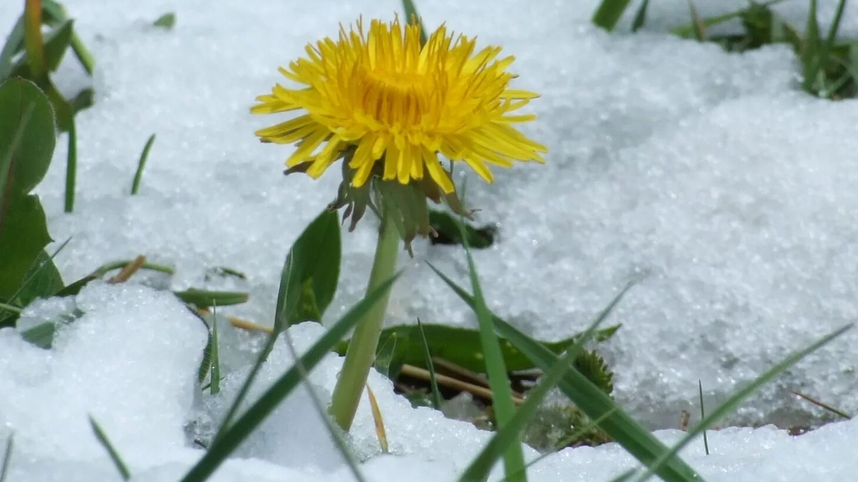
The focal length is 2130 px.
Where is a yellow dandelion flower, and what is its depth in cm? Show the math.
Position in the image: (399, 107)
Opposite edges: (258, 100), (533, 117)
Span in pixels = sqrt((533 - 258)^2 + (117 - 100)^2) = 276 px
Physical span ≈ 4.1 cm
Depth = focal length * physical span / span in pixels = 2130 * 4.1 / 276 = 31.6 cm
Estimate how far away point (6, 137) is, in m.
0.34
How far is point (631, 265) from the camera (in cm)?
38.4
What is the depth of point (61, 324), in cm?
33.5
